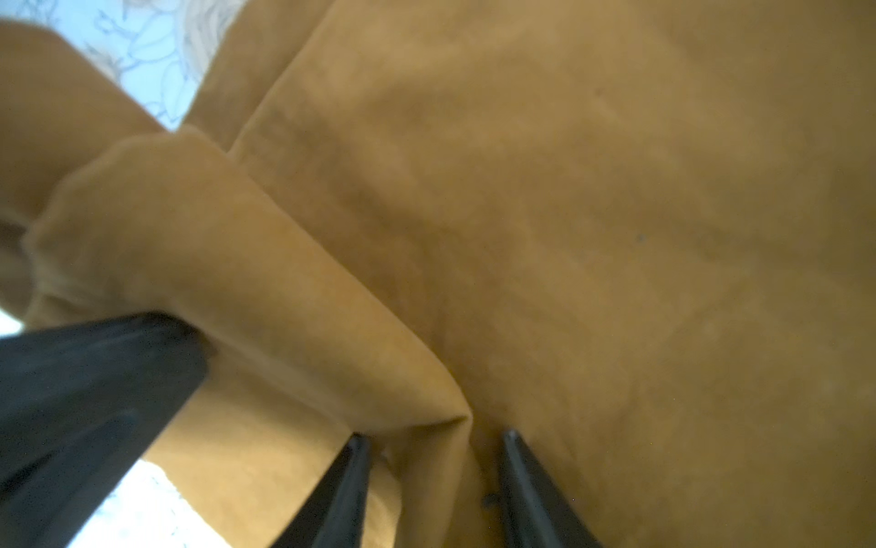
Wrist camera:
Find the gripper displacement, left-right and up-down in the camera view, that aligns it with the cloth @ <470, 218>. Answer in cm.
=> Right: 1.0 cm; up: 6.2 cm
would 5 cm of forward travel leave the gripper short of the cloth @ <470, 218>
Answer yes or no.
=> No
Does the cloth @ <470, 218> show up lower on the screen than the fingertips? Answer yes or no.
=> No
